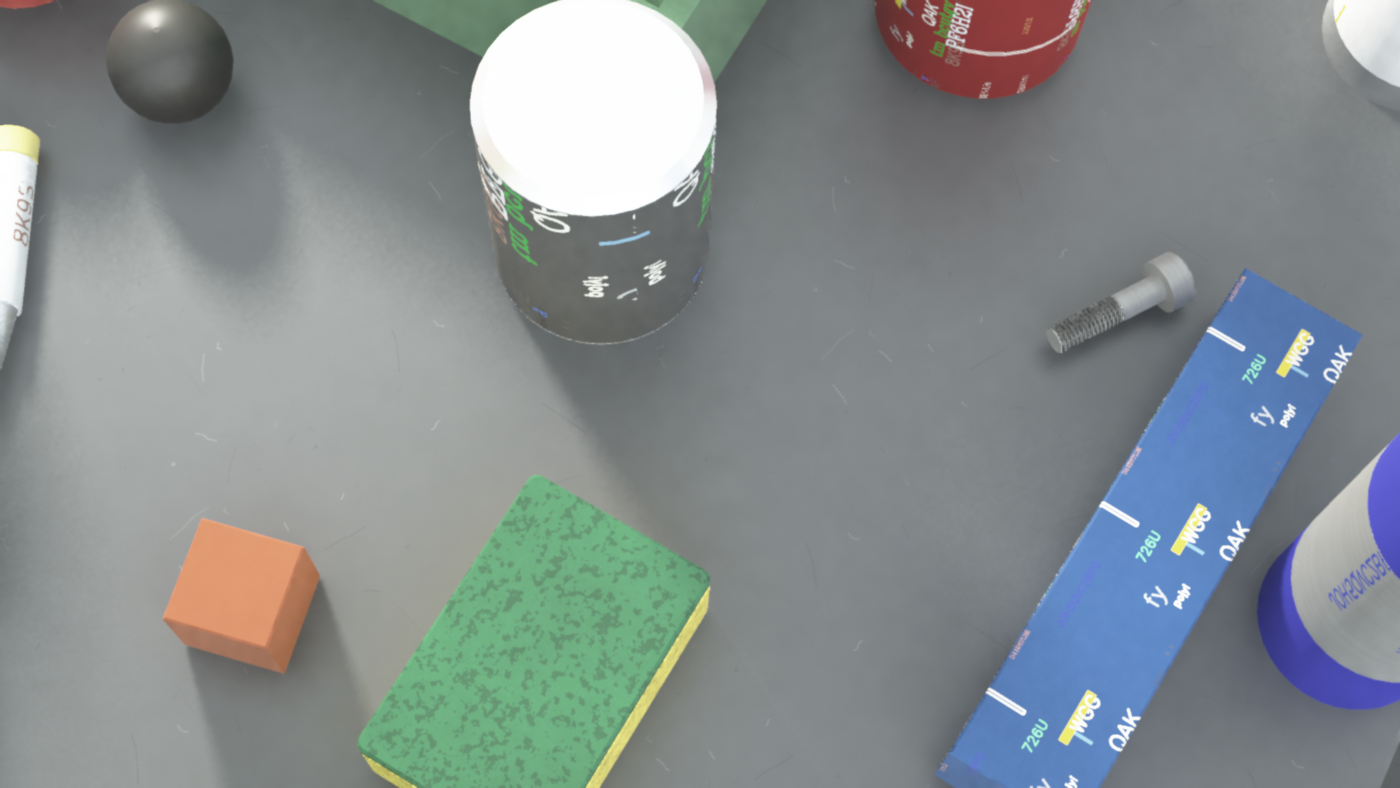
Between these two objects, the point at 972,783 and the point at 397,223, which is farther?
the point at 397,223

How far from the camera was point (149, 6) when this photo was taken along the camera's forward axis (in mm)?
718

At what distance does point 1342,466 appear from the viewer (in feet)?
2.33

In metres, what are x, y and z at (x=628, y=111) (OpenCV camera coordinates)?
(-0.021, -0.084, 0.628)

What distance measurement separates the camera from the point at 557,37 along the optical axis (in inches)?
25.04

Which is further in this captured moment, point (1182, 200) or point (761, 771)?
point (1182, 200)

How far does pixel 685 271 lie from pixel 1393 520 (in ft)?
0.79

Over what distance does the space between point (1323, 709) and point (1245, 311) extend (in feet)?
0.43

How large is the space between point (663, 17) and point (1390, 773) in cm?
97.7

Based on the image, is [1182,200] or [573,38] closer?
[573,38]

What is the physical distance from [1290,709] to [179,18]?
0.43m

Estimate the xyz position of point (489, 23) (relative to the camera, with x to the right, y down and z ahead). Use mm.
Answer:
(-73, -129, 731)

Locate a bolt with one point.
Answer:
(1154, 289)

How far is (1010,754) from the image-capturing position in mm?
635

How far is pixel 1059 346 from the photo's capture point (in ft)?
2.33

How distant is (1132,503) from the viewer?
0.66m

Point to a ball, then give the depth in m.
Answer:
(169,61), 0.710 m

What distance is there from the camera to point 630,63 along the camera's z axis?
0.63 metres

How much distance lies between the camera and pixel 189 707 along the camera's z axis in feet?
2.21
